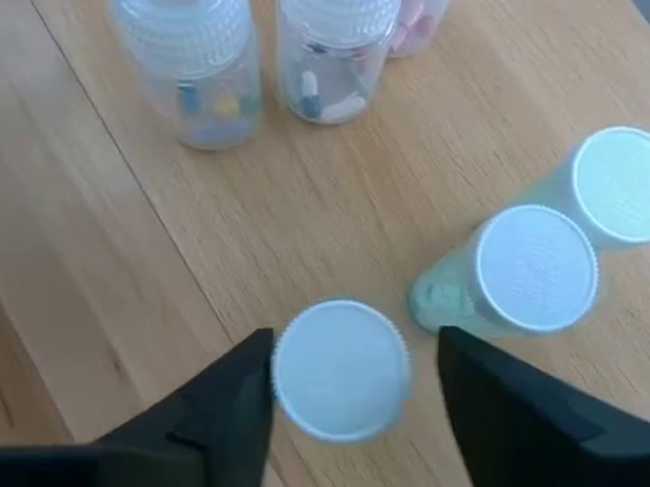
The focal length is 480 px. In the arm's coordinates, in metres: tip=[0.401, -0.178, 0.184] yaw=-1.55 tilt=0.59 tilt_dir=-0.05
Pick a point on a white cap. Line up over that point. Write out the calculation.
White cap: pixel (341, 365)
Spot straight below the gripper: (365, 345)
Offset right in the picture ≈ -0.007 m
Offset up in the picture ≈ -0.006 m
Picture right, in the arm's axes = (cos(yaw), sin(yaw)) = (cos(-1.55), sin(-1.55)) = (0.021, -1.000)
Picture up, in the arm's axes = (-sin(yaw), cos(yaw)) = (1.000, 0.021)
Move = offset right * picture right + offset up * picture up = -0.007 * (0.021, -1.000) + (-0.006) * (1.000, 0.021) = (-0.006, 0.007) m
Goal = tip + move = (0.401, -0.178) + (-0.006, 0.007) = (0.395, -0.171) m
Distance to move = sqrt((-0.006)^2 + 0.007^2) = 0.009 m
Lined up already (within 0.02 m)? 0.009 < 0.02, so yes
